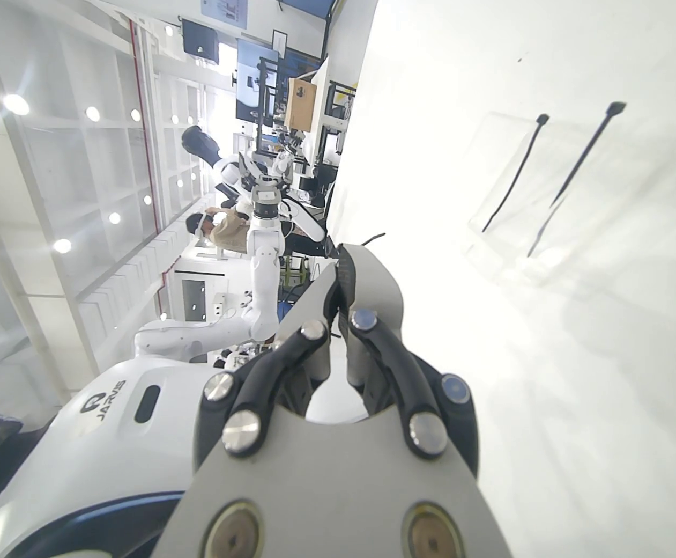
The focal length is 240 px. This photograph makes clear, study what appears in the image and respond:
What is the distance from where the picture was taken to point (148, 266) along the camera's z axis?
14.082 ft

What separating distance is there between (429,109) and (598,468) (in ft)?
1.214

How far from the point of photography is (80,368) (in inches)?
129.93

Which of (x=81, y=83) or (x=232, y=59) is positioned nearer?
(x=81, y=83)

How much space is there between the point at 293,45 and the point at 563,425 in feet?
17.728

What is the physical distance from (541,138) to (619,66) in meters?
0.048

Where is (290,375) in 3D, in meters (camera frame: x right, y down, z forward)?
(-0.014, 0.029, 0.078)

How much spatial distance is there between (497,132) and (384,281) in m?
0.200

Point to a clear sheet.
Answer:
(549, 167)

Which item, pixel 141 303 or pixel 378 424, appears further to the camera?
pixel 141 303

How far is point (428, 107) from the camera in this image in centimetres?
29.3

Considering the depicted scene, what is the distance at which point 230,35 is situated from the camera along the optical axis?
3.527 m

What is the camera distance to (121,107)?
3.626 metres

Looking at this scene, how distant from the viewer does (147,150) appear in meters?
4.094

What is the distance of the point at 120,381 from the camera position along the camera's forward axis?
0.500m

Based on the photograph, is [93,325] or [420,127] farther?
[93,325]

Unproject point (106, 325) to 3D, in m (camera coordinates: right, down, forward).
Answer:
(-3.268, 0.636, 3.781)

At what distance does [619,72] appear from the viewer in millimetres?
113
